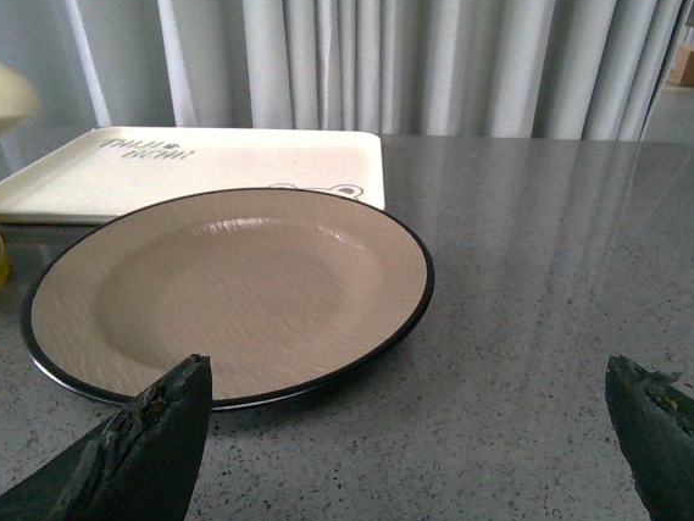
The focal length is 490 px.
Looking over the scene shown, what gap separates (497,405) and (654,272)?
213 millimetres

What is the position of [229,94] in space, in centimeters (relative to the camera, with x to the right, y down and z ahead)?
(-17.0, -24.1, 70.7)

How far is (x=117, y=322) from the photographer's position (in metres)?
0.27

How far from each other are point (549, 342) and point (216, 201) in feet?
0.82

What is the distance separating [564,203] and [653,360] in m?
0.24

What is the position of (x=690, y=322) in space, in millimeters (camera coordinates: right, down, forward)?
(231, 42, 318)

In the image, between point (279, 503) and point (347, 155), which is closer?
point (279, 503)

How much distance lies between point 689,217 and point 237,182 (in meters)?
0.46

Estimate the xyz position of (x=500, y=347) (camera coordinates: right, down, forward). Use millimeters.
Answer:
(94, 53, 295)

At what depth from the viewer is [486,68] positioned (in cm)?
68.1

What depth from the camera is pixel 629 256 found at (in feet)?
1.30

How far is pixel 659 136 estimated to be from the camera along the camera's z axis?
702mm

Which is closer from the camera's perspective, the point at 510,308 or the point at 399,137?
the point at 510,308

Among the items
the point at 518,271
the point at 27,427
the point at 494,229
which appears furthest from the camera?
the point at 494,229

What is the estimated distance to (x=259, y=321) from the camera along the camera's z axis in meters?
0.29

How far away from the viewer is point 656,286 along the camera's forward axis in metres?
0.36

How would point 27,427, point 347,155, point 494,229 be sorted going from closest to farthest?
point 27,427
point 494,229
point 347,155

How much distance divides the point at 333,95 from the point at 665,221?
0.43 metres

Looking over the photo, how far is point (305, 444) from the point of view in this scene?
23.2 centimetres

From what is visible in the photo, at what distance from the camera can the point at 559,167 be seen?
588 millimetres

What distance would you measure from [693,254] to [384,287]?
0.29 meters

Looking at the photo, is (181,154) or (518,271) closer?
(518,271)

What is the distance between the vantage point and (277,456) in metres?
0.23
